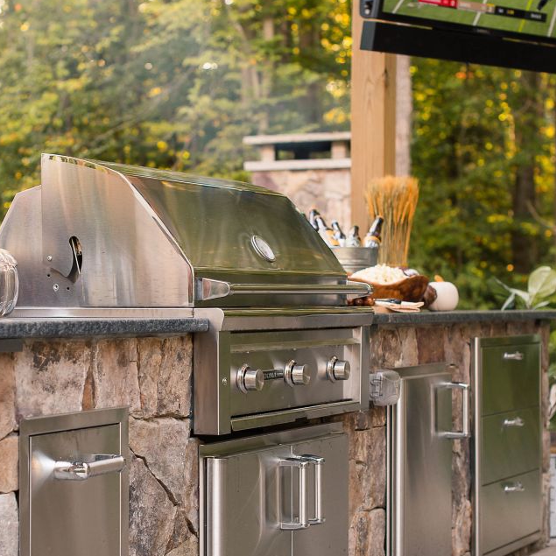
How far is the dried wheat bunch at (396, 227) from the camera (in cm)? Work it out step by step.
Opposite edges: (395, 175), (381, 263)
Real size: about 33.4 cm
Size in the image = sqrt((395 - 381)^2 + (263 - 175)^2) = 89 px
Focal length: about 1250 px
Distance = focal length * real size / size in the image = 1250 * 33.4 / 89 = 469.1 cm
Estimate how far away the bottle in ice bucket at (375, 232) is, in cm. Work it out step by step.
Opposite edges: (377, 216), (372, 248)
Real size: about 11.6 cm
Size in the image = sqrt((377 - 372)^2 + (248 - 216)^2) = 32 px
Distance = focal length * real size / size in the image = 1250 * 11.6 / 32 = 453.1 cm
